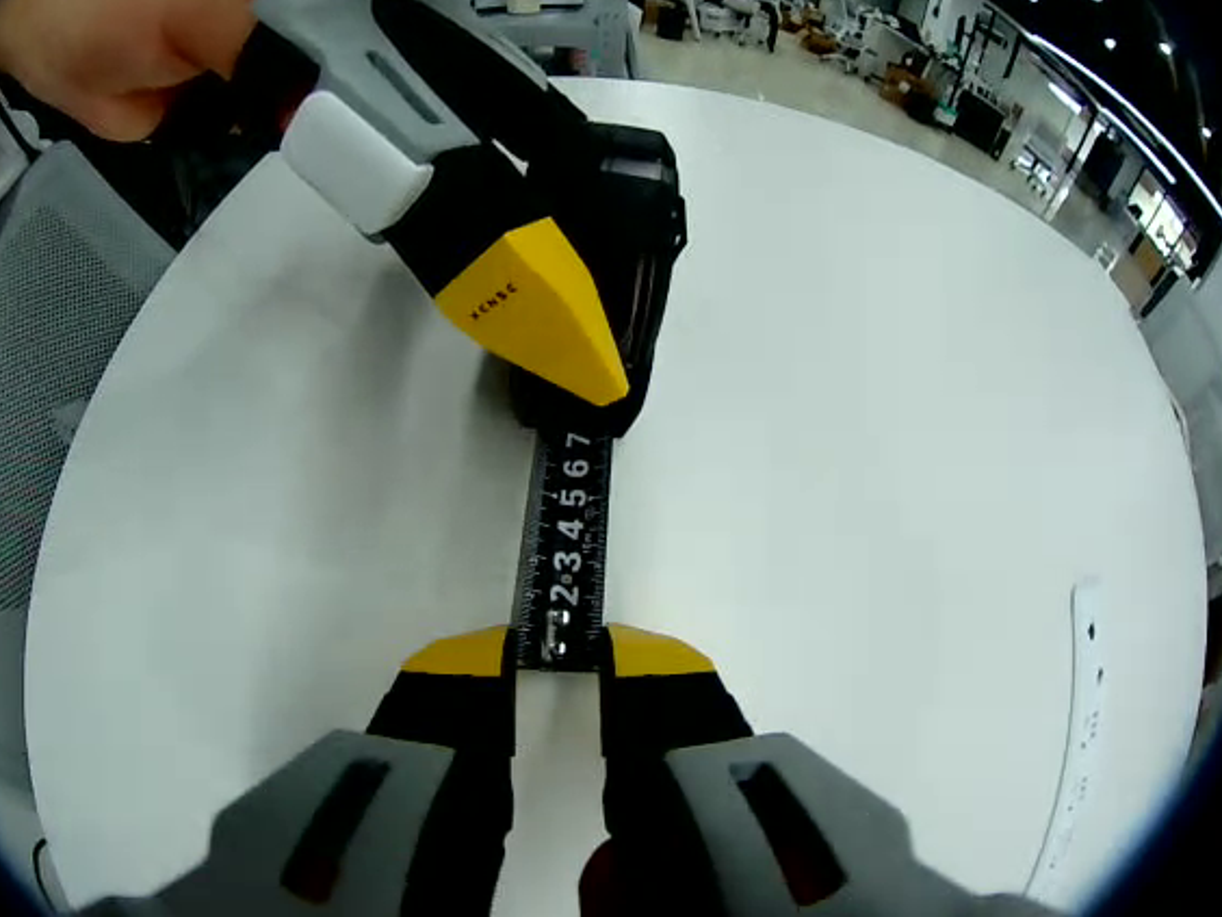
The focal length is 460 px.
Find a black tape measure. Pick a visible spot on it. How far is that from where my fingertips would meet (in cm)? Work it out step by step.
Where the fingertips would meet: pixel (578, 619), depth ≈ 12.5 cm
Black tape measure: pixel (560, 601), depth ≈ 11.2 cm
Ahead = object depth - fingertip depth = 11.2 - 12.5 = -1.3 cm
Right of the fingertips ≈ -0.5 cm
Down from the fingertips ≈ -1.2 cm
Total distance = sqrt(ahead^2 + right^2 + down^2) = sqrt((-1.3)^2 + (-0.5)^2 + (-1.2)^2) = 1.8 cm
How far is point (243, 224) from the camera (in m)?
0.241
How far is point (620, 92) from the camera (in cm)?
32.7
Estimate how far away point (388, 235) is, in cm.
8.6
